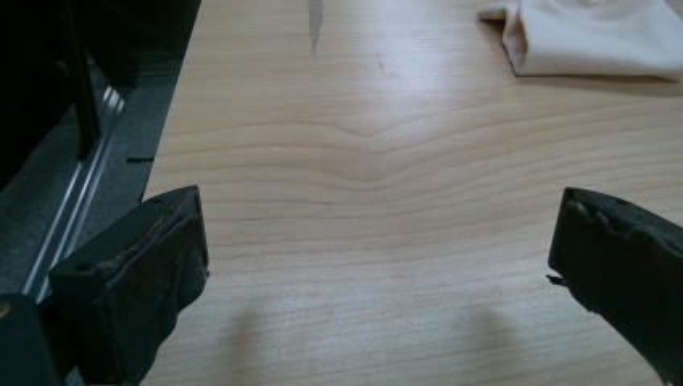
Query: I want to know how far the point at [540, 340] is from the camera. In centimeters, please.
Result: Looks like 10.3 centimeters.
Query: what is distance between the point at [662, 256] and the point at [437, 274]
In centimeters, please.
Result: Around 6.2 centimeters, point to point.
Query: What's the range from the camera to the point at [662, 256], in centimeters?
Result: The point at [662, 256] sits about 6.2 centimeters away.
